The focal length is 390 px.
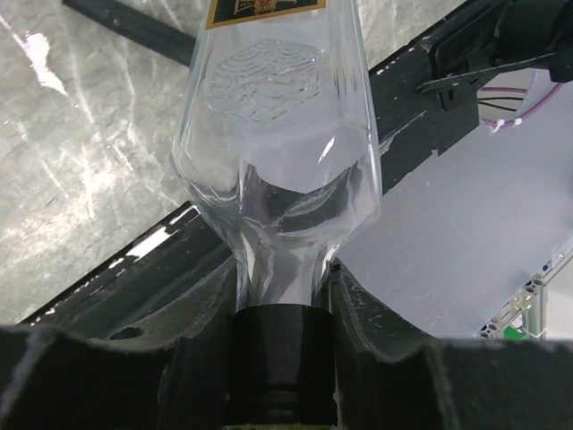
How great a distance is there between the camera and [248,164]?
0.113 m

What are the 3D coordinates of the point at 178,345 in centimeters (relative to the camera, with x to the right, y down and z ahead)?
(-1.8, 2.1, 6.4)

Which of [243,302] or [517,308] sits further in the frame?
[517,308]

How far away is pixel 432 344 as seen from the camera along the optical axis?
3.6 cm

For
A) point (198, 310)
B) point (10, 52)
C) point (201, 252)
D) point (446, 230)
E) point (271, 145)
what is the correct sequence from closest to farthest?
point (198, 310), point (271, 145), point (10, 52), point (201, 252), point (446, 230)

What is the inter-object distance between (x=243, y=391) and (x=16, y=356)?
0.232 feet

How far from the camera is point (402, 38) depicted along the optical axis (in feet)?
1.084

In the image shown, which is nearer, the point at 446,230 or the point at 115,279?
the point at 115,279

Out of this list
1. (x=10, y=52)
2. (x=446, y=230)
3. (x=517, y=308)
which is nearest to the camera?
(x=10, y=52)

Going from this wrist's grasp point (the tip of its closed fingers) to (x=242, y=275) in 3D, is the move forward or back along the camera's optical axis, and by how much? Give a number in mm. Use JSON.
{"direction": "back", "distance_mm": 32}

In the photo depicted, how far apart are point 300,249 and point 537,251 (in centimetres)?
66.3

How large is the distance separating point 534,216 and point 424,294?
0.234 meters

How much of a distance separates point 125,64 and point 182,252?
14.0 cm

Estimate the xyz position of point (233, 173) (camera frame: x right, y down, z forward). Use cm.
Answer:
(-1.5, -1.2, 11.5)

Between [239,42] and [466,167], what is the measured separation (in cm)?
38.4

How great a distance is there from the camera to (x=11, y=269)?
25.7 cm

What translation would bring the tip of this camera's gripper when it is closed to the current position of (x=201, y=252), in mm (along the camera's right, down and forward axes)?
(-70, 12, 169)

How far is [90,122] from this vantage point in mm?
245

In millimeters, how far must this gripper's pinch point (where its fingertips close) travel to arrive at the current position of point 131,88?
171

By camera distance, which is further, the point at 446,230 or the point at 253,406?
the point at 446,230

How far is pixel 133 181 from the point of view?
0.272m

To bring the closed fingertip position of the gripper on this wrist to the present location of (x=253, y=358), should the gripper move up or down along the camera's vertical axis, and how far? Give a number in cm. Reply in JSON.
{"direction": "down", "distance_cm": 1.8}

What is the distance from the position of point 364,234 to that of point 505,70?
20.9 centimetres

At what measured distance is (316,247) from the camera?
0.386 feet

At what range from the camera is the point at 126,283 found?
0.298 metres

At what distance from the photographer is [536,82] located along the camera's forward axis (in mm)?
442

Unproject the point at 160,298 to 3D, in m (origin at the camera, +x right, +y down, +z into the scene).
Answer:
(-0.101, 0.067, 0.315)
